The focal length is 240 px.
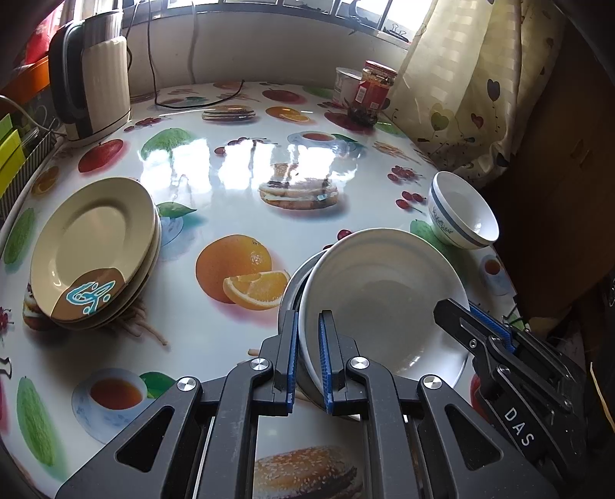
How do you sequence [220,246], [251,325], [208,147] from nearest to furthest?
[251,325] → [220,246] → [208,147]

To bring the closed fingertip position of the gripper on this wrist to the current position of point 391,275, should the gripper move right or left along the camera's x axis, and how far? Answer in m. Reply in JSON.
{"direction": "right", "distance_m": 0.058}

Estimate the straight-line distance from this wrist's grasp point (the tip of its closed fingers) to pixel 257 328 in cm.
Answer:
5.7

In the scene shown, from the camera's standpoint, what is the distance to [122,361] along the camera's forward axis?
12.7 cm

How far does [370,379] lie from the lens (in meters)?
0.069

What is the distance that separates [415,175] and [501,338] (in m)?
0.326

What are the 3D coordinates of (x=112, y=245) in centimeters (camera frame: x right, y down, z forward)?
(-16.2, -1.0, 14.9)

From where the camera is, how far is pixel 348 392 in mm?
67

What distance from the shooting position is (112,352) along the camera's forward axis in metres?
0.127

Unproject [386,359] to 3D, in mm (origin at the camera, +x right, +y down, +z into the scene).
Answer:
(54, 68, 142)

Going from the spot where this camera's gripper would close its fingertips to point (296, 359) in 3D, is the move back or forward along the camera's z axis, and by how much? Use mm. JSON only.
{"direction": "back", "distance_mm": 43}

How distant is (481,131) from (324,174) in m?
0.611

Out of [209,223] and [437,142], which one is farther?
[437,142]

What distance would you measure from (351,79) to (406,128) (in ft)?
0.765

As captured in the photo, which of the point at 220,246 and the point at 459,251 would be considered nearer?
the point at 220,246

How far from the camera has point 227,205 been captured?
22.6 cm

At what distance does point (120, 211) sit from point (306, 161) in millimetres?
233

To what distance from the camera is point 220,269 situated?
0.189m

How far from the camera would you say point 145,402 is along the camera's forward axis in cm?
11.7

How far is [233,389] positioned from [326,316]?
59 millimetres

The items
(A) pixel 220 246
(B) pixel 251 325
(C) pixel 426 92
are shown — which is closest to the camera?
(B) pixel 251 325

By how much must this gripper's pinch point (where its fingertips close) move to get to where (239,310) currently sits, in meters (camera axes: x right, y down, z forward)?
(-0.051, 0.006, 0.044)

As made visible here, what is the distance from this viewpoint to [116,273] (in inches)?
5.21

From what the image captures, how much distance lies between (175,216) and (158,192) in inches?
1.87

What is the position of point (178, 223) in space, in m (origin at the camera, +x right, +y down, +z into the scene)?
(-0.122, -0.033, 0.202)

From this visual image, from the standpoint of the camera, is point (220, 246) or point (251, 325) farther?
point (220, 246)

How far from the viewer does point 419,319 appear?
5.82 inches
